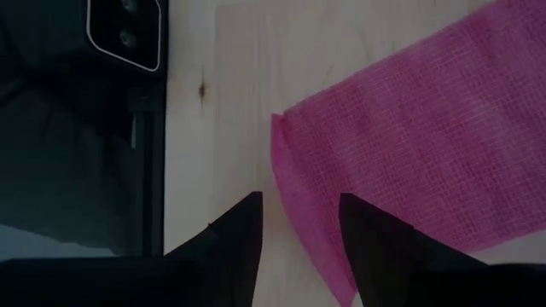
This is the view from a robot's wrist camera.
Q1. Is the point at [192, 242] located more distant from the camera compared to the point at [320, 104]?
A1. no

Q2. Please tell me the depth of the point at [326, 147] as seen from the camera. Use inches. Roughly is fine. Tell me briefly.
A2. Looks like 5 inches.

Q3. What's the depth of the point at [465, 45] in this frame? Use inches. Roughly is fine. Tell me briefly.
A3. Close to 5 inches.

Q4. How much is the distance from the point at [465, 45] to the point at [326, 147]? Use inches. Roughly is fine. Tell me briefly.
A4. About 3 inches apart.

